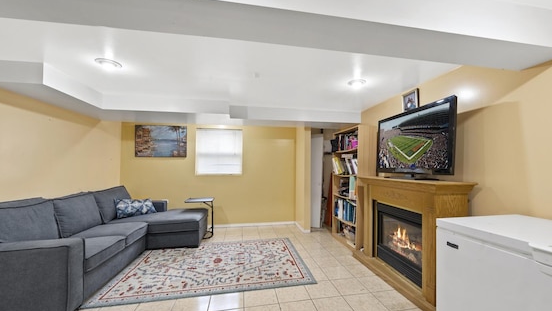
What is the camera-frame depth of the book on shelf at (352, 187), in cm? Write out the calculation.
Opposite edges: (352, 175), (352, 199)
True span across the line of sight ≈ 39.4 cm
Span in pixels = 199 − 175 = 24 px
Focal length ≈ 230 px
Depth = focal length × true span / span in pixels = 230 × 39.4 / 24 = 377.6 cm
